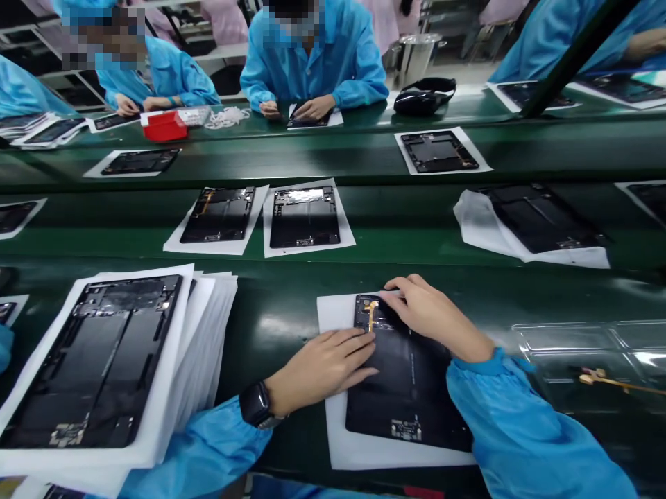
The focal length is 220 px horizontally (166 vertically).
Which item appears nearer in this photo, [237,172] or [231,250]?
[231,250]

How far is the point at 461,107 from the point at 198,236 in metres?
1.01

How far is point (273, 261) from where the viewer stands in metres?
0.44

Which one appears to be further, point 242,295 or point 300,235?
point 300,235

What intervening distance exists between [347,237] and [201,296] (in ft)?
0.99

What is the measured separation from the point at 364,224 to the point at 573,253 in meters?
0.38

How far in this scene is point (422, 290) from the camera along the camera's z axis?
299 millimetres

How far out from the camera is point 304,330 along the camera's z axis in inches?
14.05

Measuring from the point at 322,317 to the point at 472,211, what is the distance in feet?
1.40

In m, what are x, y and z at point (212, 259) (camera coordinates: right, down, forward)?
(-0.264, 0.030, 0.458)

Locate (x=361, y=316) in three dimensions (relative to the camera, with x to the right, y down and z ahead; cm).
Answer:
(4.8, 14.9, 36.3)

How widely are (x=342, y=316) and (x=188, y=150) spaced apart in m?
0.88

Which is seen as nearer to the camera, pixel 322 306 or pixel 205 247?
pixel 322 306

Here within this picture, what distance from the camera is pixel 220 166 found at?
0.67 meters

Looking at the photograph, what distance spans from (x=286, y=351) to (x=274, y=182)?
52.7cm

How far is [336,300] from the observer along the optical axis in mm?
378

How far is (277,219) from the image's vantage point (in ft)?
1.69

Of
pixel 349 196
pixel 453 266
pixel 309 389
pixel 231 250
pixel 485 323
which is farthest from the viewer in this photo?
pixel 349 196

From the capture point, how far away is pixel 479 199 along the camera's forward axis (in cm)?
49.0

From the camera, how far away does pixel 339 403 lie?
0.29 metres

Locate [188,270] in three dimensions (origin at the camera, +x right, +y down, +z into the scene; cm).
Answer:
(-21.6, 4.2, 30.8)

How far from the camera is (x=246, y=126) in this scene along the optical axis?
2.670ft

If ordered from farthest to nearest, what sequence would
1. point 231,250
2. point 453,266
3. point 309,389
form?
point 231,250, point 453,266, point 309,389
